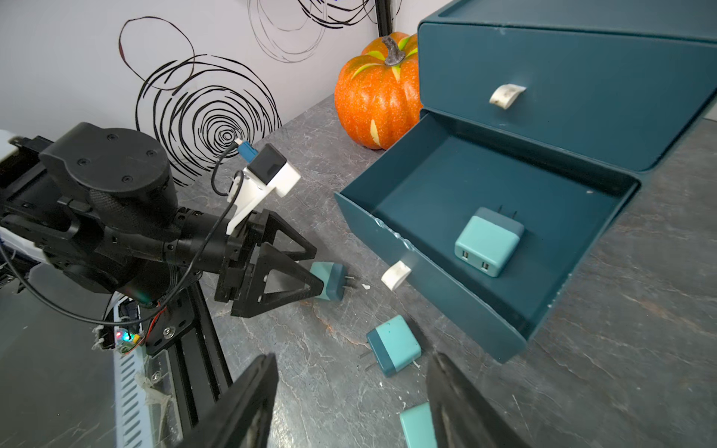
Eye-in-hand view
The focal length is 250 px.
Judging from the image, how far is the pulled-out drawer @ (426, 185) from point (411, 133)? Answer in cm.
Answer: 6 centimetres
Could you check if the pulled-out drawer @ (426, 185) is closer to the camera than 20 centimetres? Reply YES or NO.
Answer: NO
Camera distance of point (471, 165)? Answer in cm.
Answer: 30 centimetres
